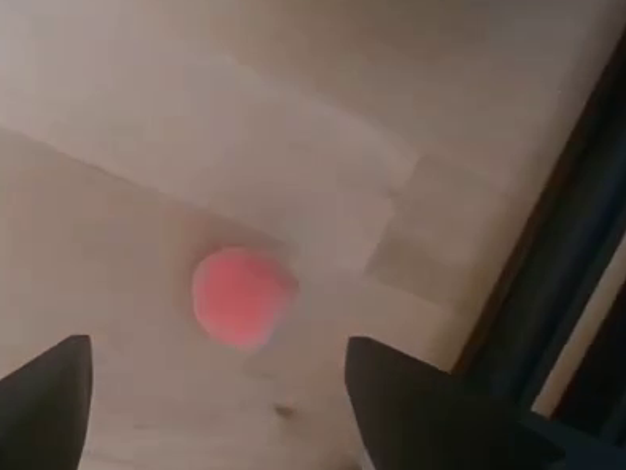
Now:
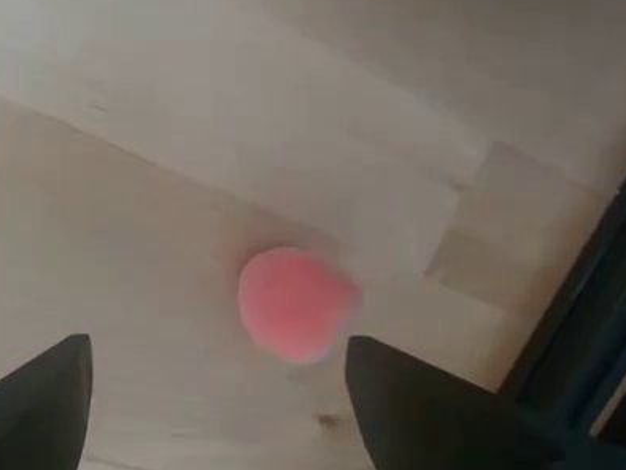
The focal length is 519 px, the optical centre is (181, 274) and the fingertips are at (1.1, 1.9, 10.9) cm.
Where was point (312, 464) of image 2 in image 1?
[273, 456]
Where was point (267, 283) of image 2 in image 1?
[218, 281]
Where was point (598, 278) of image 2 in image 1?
[524, 276]
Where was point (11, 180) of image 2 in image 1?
out of view
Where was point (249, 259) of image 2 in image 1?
[202, 259]
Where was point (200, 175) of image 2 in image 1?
[159, 186]
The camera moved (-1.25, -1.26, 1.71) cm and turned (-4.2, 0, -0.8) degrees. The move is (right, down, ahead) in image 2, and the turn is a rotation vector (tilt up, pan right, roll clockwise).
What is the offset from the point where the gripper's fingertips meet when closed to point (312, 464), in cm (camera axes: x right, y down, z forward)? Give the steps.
Same point in image 1: (273, 456)
Lens distortion: small
With the camera's turn undone = (273, 456) rotated by (4.2, 0, 0.8) degrees = (269, 416)
Parallax in y = 416 - 464 = -48 px
Pixels from centre = 416 - 274 = 142 px
Depth = (focal length * move down - pixels from centre * move ahead) / parallax = (519 * (-1.26) - 142 * 1.71) / (-48) = (-653.94 - 242.82) / (-48) = -896.76 / (-48) = 18.7 cm
Right of the camera = (x - centre x) * depth / focal length = (312 - 181) * 18.7 / 519 = 4.7 cm
Down from the camera = (y - centre y) * depth / focal length = (464 - 274) * 18.7 / 519 = 6.8 cm
From the fingertips = (right, down, depth) - fingertips = (4.7, 6.8, 18.7) - (1.1, 1.9, 10.9) = (3.6, 4.9, 7.8) cm
Between the fingers? no
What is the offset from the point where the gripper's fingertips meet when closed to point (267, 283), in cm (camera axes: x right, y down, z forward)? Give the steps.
Same point in image 1: (218, 281)
Lens distortion: small
With the camera's turn undone = (218, 281) rotated by (4.2, 0, 0.8) degrees = (218, 243)
Parallax in x = 218 - 267 = -49 px
Pixels from centre = 218 - 181 = 37 px
Depth = (focal length * move right - pixels from centre * move ahead) / parallax = (519 * (-1.25) - 37 * 1.71) / (-49) = (-648.75 - 63.27) / (-49) = -712.02 / (-49) = 14.5 cm
Right of the camera = (x - centre x) * depth / focal length = (267 - 181) * 14.5 / 519 = 2.4 cm
Down from the camera = (y - centre y) * depth / focal length = (283 - 274) * 14.5 / 519 = 0.3 cm
From the fingertips = (right, down, depth) - fingertips = (2.4, 0.3, 14.5) - (1.1, 1.9, 10.9) = (1.3, -1.6, 3.6) cm
Between the fingers? no
